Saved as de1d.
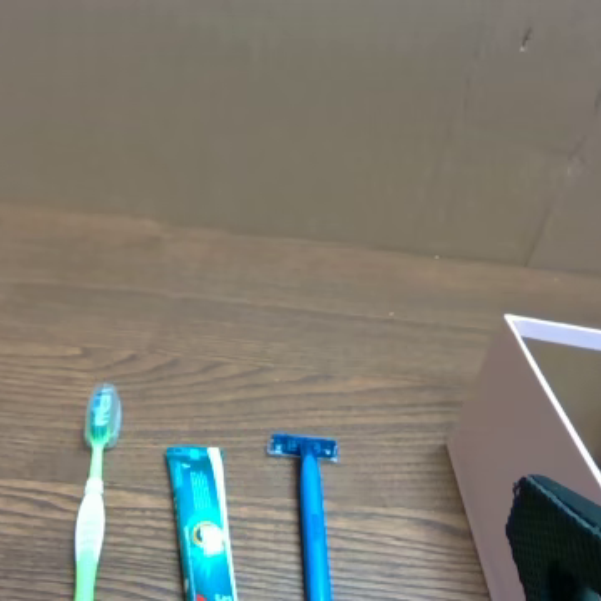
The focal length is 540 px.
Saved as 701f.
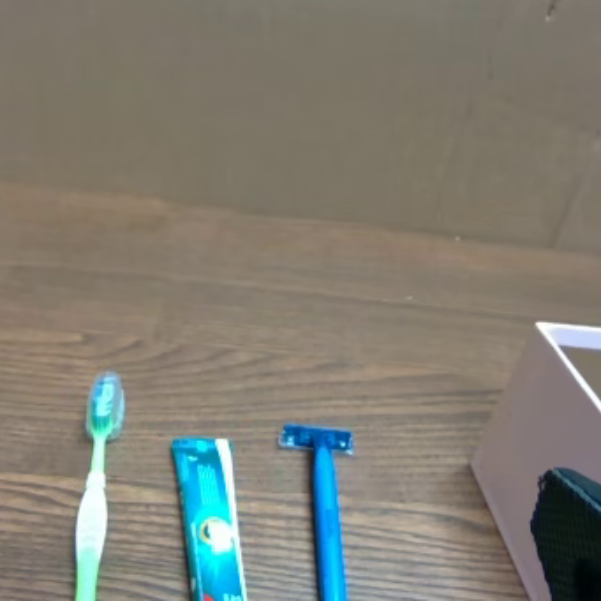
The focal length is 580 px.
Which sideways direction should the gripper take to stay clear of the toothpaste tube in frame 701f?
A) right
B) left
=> A
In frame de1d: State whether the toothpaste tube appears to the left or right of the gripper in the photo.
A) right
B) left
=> B
